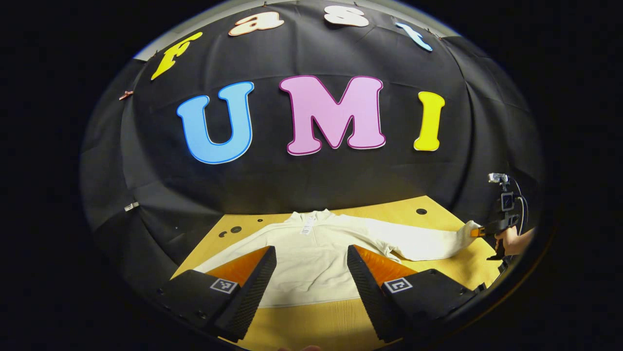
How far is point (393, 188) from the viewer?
0.631m

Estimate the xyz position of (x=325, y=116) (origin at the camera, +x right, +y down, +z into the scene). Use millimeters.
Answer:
(50, -233, 467)

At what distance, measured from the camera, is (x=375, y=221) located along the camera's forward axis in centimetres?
55.4

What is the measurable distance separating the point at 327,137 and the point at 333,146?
0.126ft

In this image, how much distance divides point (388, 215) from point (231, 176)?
2.222 ft

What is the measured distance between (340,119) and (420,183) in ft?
1.689

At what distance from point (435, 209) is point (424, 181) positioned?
0.166m

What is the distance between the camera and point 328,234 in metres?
0.549

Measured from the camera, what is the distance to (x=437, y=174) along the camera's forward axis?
23.10 inches

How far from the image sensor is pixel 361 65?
378 millimetres

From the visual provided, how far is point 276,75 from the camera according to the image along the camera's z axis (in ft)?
1.301

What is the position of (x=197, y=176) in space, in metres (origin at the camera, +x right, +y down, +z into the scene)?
(-0.504, -0.016, 0.564)

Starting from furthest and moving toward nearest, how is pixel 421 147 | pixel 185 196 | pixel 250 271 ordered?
pixel 185 196 → pixel 421 147 → pixel 250 271

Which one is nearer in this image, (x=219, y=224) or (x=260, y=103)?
(x=260, y=103)

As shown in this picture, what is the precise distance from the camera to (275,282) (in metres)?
0.343

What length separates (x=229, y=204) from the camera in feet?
2.155

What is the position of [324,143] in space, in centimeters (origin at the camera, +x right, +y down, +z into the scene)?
(5.0, -14.0, 52.0)

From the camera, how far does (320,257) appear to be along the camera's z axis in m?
0.440

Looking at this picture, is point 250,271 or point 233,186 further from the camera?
point 233,186

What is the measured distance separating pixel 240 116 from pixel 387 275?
571 millimetres

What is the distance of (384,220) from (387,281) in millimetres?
561

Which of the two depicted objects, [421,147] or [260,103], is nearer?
[260,103]

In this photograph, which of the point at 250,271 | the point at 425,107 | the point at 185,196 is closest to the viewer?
the point at 250,271
